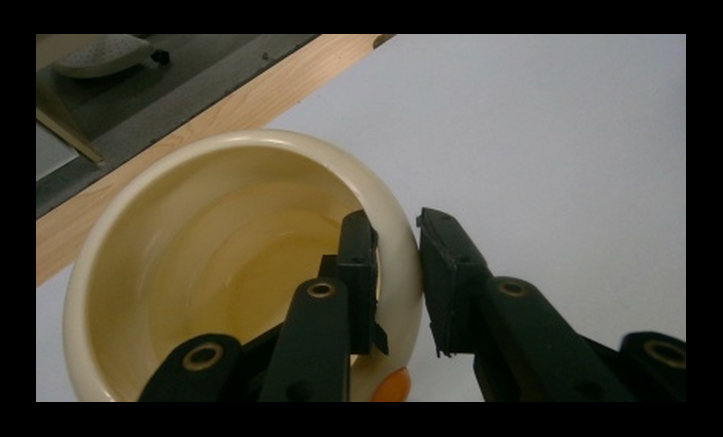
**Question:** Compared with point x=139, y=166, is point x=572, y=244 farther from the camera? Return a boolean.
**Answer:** false

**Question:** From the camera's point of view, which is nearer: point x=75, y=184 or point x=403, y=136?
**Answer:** point x=403, y=136

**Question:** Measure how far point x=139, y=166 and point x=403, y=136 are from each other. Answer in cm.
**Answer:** It's about 26.7 cm.

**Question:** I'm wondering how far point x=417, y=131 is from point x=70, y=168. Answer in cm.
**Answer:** My estimate is 143.0 cm.

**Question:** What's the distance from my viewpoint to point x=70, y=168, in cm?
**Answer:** 119.6 cm or so.

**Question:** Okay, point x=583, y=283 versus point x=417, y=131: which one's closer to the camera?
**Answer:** Going with point x=583, y=283.

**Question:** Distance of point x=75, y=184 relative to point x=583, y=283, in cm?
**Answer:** Looks like 149.5 cm.

